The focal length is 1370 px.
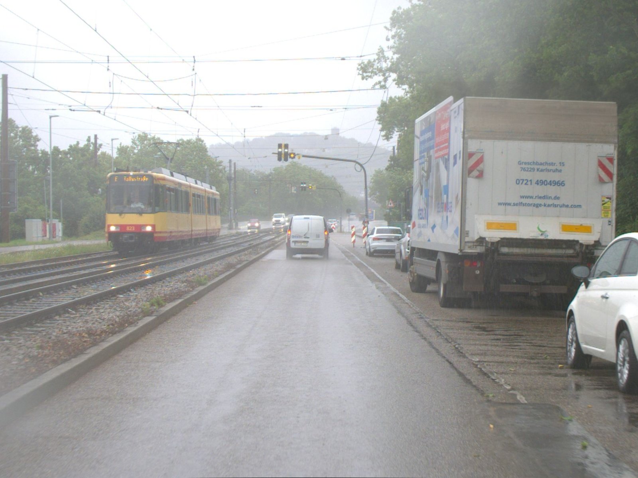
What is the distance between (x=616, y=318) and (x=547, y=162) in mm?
9405

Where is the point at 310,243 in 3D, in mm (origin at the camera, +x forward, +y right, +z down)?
(55052, -351, 177)

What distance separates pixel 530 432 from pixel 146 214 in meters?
37.1

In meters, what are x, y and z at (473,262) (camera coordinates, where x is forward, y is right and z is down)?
(22.34, 2.51, 0.39)

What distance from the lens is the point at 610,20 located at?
120ft

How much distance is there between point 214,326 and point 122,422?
30.8ft

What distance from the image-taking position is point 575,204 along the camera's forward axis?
22.3 meters

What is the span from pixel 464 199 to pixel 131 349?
9.01 m

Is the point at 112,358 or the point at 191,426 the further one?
the point at 112,358

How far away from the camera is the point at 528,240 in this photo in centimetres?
2213

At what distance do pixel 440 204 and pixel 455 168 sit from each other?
7.17 ft

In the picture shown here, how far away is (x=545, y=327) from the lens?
22.1m

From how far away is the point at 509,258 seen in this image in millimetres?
22279

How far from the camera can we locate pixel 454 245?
24398 millimetres

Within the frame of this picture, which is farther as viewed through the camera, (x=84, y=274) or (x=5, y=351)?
(x=84, y=274)

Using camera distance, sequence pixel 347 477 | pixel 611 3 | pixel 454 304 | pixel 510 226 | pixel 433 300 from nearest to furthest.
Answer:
pixel 347 477 < pixel 510 226 < pixel 454 304 < pixel 433 300 < pixel 611 3

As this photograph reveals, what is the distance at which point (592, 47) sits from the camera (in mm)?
35779

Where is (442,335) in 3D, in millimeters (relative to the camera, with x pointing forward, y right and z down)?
(18958, 1711, 1327)

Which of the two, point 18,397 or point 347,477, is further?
point 18,397

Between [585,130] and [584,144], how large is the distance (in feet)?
0.77

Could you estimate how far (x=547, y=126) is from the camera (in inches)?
878

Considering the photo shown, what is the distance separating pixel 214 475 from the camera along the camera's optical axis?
321 inches

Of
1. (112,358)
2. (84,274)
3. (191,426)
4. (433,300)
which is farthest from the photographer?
(84,274)
